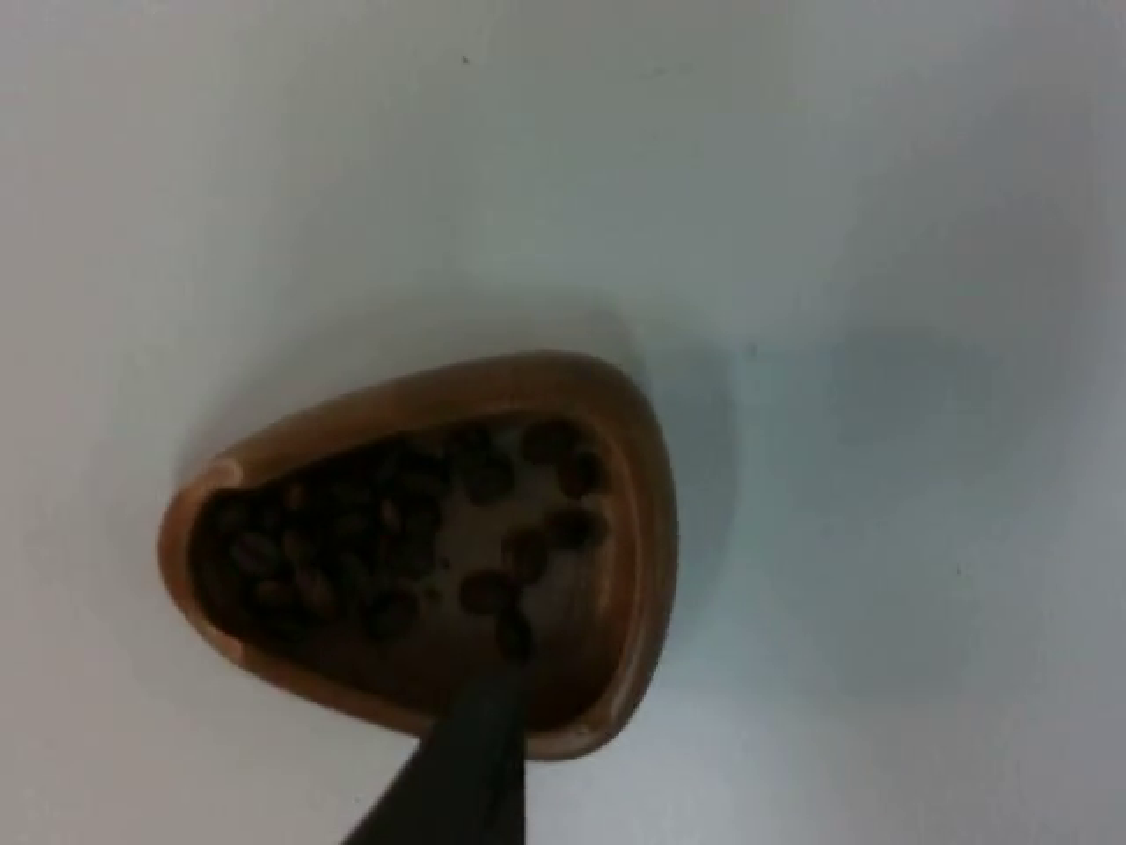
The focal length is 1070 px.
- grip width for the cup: 9.2 cm
